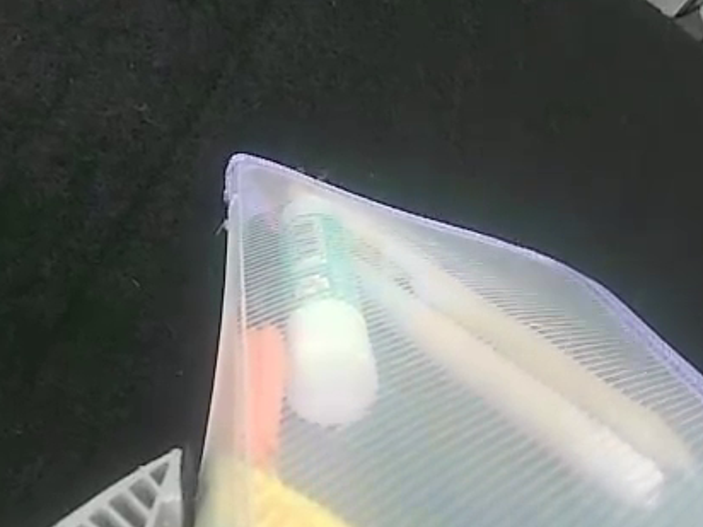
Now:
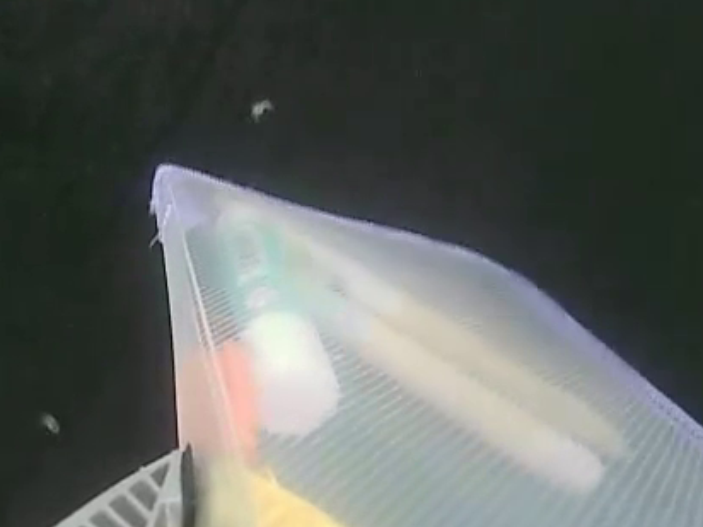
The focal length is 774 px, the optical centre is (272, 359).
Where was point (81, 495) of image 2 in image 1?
out of view
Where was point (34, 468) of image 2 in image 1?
out of view
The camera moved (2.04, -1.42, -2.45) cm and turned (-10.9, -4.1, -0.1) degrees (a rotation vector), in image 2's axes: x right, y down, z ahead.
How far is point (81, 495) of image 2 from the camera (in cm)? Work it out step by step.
Same point in image 1: out of view, so can't triangulate
Depth by eye ≈ 25.2 cm
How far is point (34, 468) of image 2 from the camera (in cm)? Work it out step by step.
Same point in image 1: out of view, so can't triangulate
Depth by eye ≈ 24.9 cm
